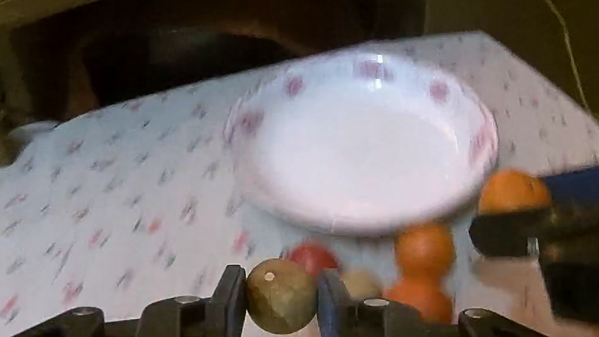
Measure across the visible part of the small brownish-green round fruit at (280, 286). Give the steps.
Physical size: about 2.5 cm
Edge pixels: (279, 258), (282, 334)
Size in the image = sqrt((282 - 279)^2 + (334 - 258)^2) = 76 px
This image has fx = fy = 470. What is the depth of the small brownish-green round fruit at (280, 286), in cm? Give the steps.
Depth = focal length * physical size / size in the image = 470 * 2.5 / 76 = 15.5 cm
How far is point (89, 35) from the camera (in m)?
0.426
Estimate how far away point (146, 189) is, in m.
0.328
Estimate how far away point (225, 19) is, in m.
0.438
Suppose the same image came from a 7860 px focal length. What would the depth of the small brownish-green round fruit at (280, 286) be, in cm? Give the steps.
Depth = focal length * physical size / size in the image = 7860 * 2.5 / 76 = 258.6 cm
